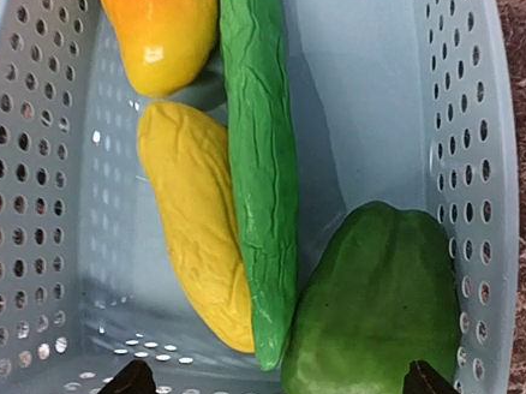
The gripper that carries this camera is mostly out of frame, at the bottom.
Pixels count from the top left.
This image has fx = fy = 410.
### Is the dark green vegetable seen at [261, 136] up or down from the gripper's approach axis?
up

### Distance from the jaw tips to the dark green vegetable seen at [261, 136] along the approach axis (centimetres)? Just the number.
9.4

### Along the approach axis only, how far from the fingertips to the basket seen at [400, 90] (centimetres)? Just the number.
14.9

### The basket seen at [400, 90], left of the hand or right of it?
right

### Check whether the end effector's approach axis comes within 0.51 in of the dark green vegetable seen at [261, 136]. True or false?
false

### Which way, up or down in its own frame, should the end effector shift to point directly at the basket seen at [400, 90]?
up

